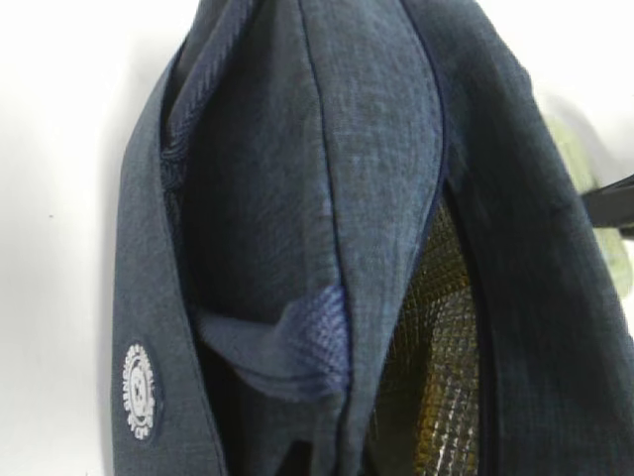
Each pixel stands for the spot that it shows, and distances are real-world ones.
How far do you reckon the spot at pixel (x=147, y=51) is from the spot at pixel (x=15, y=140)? Roughly 104 mm in a straight line.
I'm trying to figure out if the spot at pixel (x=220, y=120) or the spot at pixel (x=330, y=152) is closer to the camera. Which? Closer: the spot at pixel (x=330, y=152)
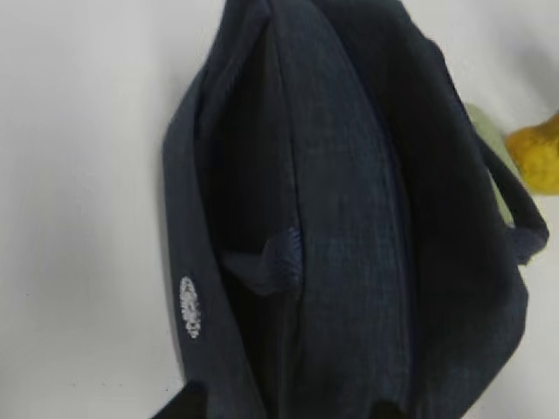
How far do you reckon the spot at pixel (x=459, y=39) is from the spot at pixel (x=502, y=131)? Roughly 137 mm in a straight line.
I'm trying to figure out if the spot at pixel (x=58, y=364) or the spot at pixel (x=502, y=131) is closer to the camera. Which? Closer: the spot at pixel (x=58, y=364)
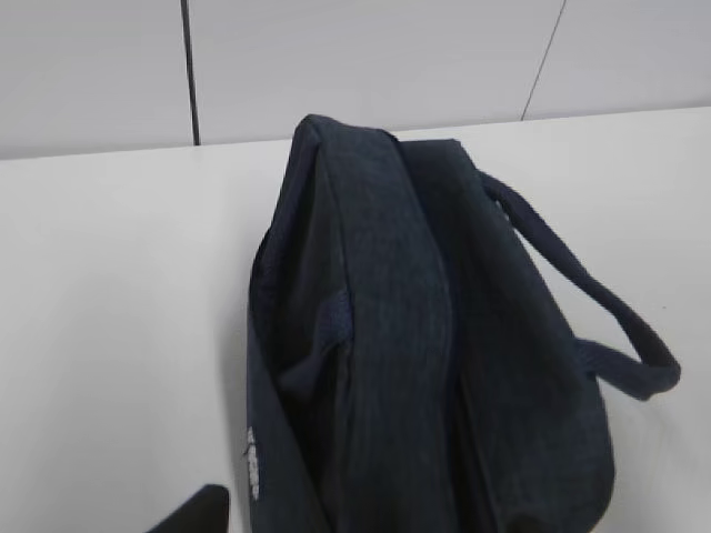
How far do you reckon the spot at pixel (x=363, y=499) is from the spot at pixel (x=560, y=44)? Roughly 590 mm in a straight line.
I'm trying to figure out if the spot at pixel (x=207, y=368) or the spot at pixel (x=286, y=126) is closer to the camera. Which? Closer: the spot at pixel (x=207, y=368)
